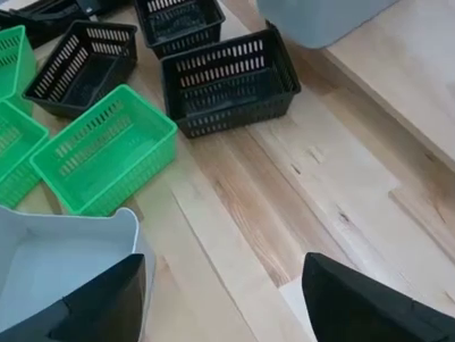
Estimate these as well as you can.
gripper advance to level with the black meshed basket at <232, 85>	0.440 m
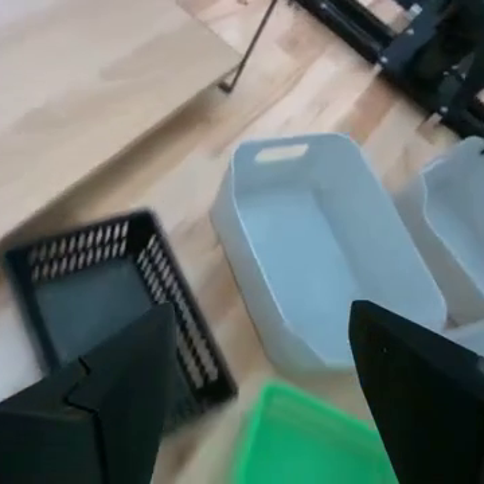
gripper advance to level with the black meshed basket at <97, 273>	0.225 m
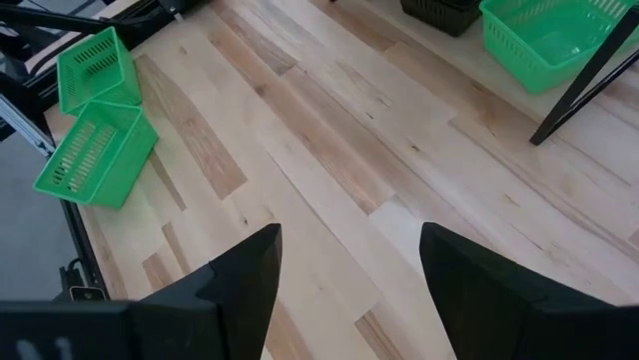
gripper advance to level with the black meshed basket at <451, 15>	0.390 m
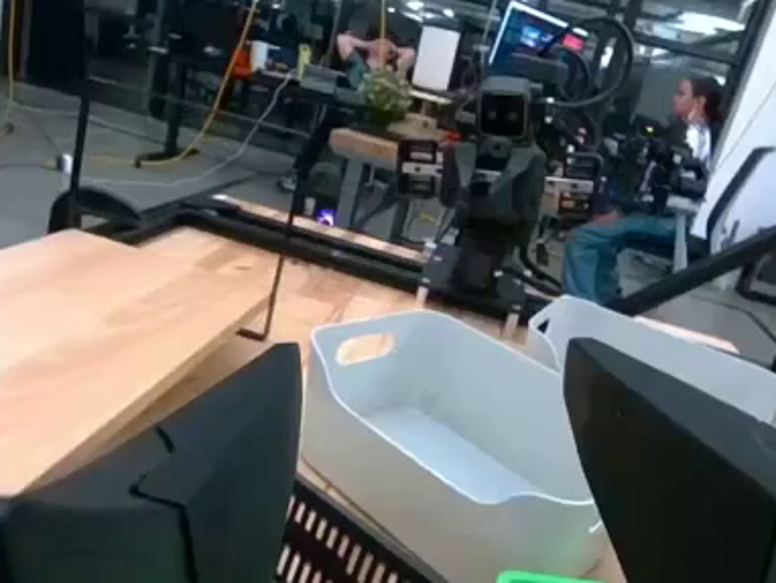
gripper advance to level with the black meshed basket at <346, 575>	0.134 m
